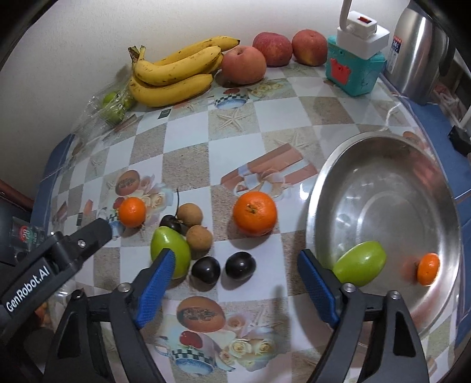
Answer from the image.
Does the orange at (254, 211) span less than 2.9 inches in width?
yes
As the image shows it, is the orange at (254, 211) left or right of the teal box at (355, 75)?
left
Is the green fruit at (360, 265) positioned on the right or on the left of the orange at (254, 211), as seen in the image?
right
